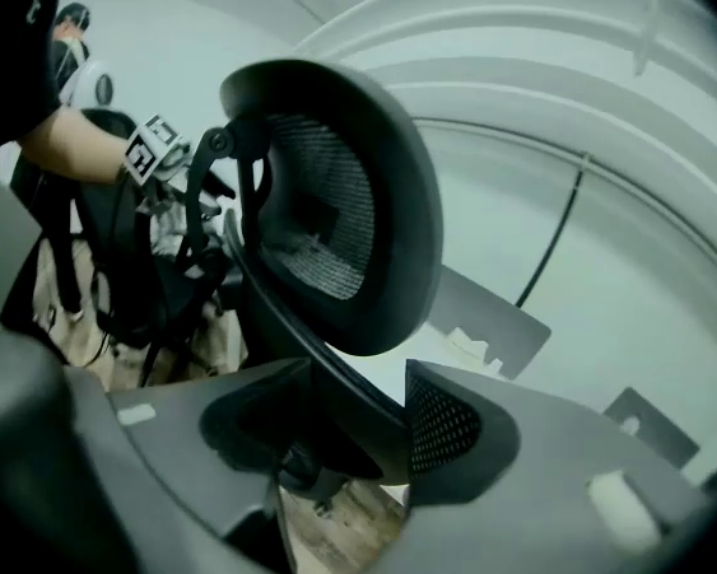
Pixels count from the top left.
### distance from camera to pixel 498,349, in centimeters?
58.3cm

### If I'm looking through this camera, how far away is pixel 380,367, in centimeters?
56.8cm

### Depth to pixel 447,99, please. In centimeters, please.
70.2cm

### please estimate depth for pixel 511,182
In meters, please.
0.705m

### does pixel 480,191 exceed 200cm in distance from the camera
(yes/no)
no

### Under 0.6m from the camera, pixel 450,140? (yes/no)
no

